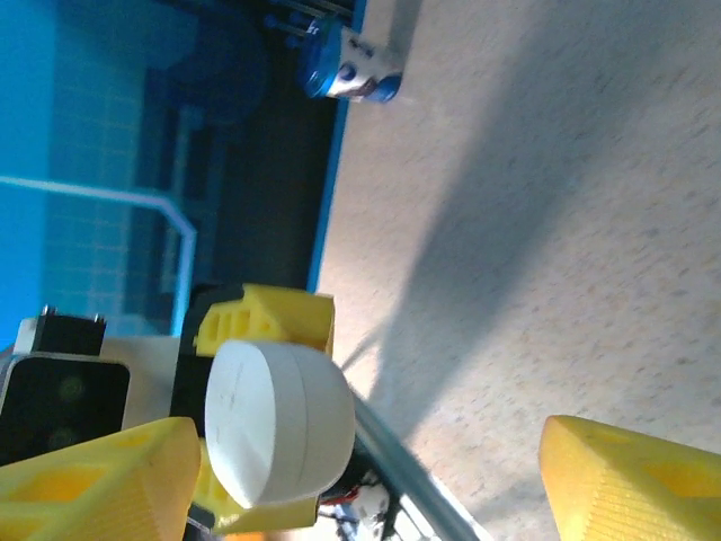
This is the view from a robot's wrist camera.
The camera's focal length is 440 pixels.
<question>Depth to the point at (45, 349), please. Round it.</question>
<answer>Around 17 centimetres.</answer>
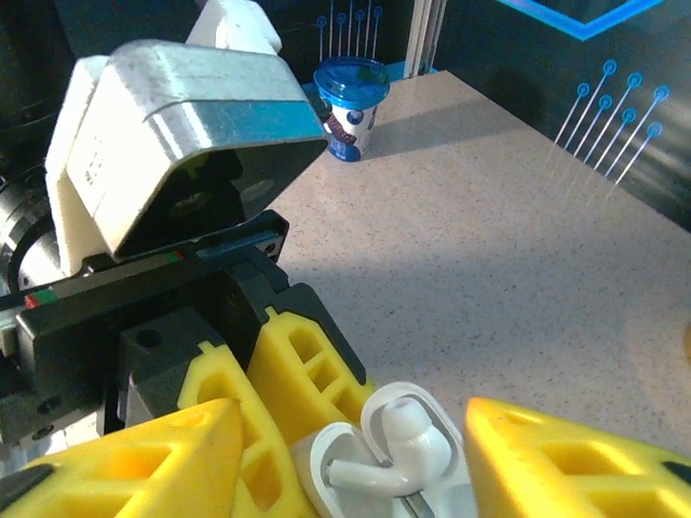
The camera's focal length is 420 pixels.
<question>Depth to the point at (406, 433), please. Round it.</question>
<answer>Around 11 centimetres.</answer>
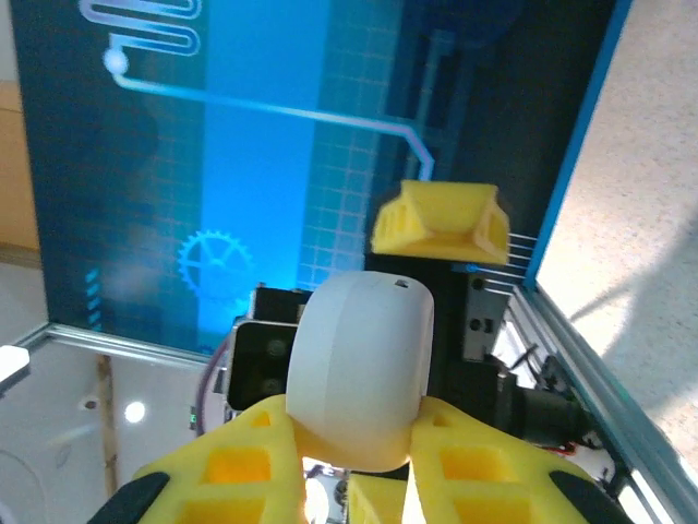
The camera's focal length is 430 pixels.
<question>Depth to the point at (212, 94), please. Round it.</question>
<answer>Around 71 centimetres.</answer>
